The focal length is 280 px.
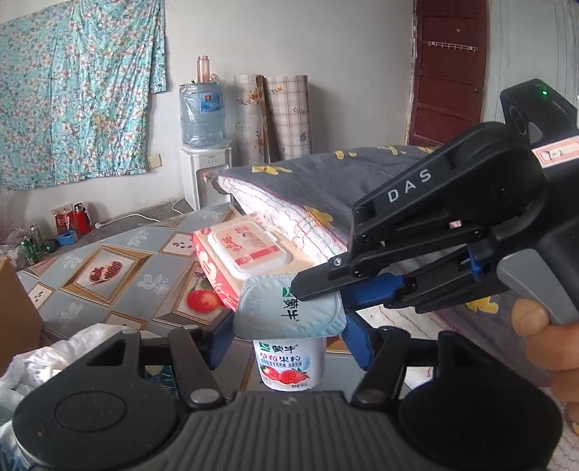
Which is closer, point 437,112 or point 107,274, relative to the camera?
point 107,274

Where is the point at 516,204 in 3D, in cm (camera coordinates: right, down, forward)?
(10.1, -1.5, 9.4)

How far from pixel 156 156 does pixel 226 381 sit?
1.59 meters

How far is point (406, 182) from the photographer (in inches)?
4.27

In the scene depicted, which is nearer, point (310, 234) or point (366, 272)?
point (366, 272)

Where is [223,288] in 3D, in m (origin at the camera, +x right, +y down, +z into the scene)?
(-0.073, 0.058, 0.301)

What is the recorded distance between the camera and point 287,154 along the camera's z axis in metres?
1.74

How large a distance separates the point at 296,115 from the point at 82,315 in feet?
5.23

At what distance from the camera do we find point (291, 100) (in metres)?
1.55

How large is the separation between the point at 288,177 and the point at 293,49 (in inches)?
61.44

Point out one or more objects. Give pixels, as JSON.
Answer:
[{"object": "yogurt cup", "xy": [290, 364]}, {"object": "crinkly foil lid", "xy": [286, 310]}]

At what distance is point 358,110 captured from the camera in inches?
80.21

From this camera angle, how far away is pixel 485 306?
268 millimetres

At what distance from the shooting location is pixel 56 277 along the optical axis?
34.1cm

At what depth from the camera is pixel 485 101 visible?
1649mm

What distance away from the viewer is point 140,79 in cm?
123.2

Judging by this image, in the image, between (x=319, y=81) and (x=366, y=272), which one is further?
(x=319, y=81)

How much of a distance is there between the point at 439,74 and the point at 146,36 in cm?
225.0
